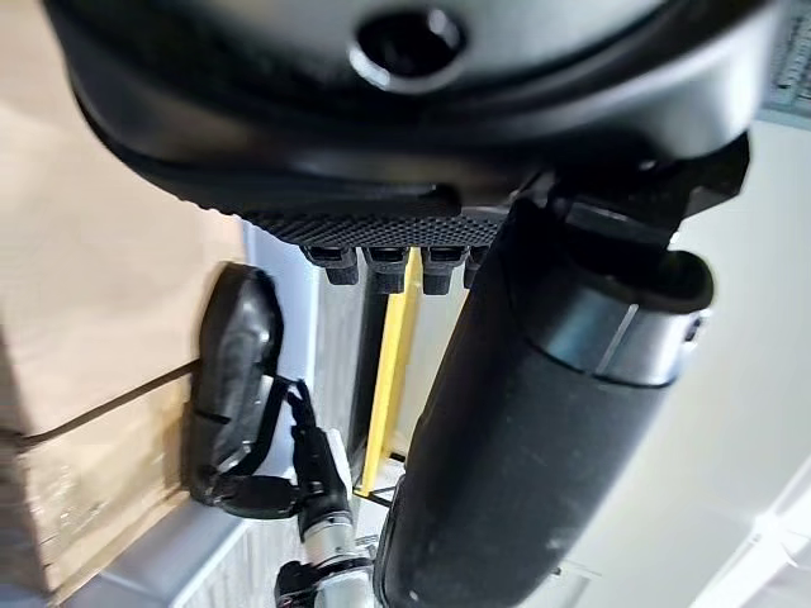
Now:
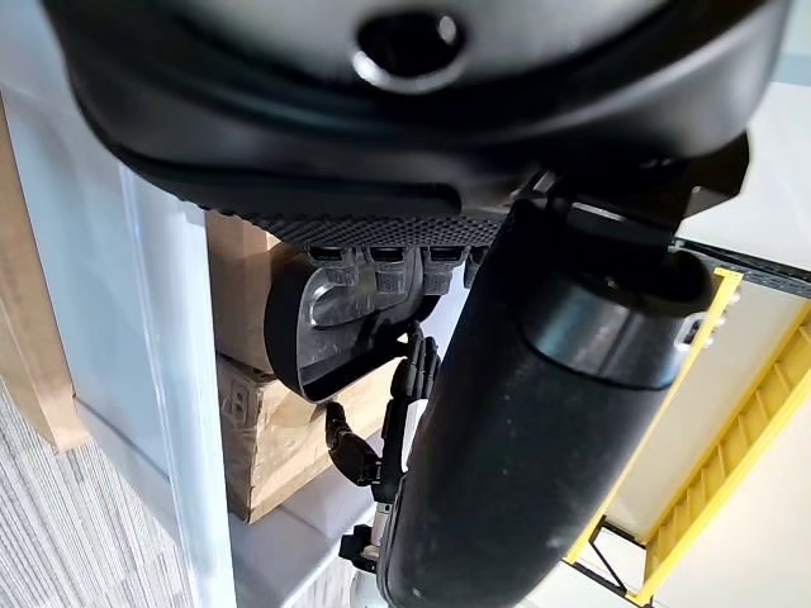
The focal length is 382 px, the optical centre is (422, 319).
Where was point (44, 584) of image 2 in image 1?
out of view
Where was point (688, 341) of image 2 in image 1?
on the gripper
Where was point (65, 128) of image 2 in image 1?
out of view
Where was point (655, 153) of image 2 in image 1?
on the gripper
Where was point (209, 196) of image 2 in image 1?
on the gripper
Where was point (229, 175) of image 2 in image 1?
on the gripper
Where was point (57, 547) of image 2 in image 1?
out of view
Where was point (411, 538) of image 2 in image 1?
on the gripper
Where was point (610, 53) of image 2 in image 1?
on the gripper
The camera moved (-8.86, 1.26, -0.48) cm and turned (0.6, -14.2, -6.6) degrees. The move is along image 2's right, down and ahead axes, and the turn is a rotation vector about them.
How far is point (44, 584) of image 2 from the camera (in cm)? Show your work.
Match in image 1: out of view, so can't triangulate
Estimated depth ≈ 59.1 cm
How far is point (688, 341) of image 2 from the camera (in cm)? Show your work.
Match in image 1: it moves with the camera, so can't triangulate
Estimated depth ≈ 5.6 cm
